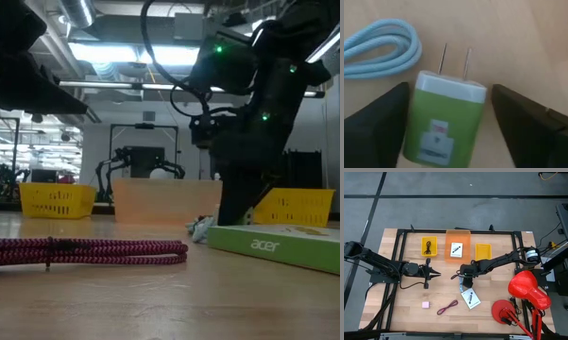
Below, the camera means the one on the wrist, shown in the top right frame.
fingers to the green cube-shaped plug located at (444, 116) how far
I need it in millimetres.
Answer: 24 mm
